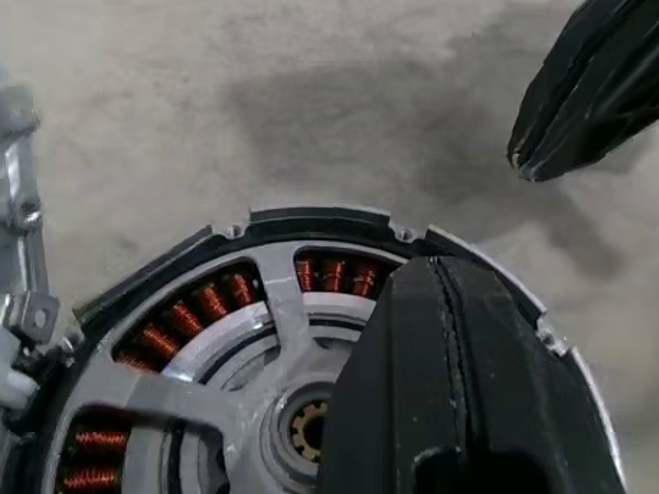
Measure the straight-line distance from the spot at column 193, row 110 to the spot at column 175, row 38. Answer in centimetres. 3.9 centimetres.
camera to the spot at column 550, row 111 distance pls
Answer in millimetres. 123 millimetres.
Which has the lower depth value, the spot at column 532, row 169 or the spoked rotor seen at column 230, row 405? The spoked rotor seen at column 230, row 405.
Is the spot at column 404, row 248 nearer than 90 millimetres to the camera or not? Nope.
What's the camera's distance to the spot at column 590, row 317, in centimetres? 14.2 centimetres.
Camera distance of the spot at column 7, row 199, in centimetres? 10.0 centimetres.
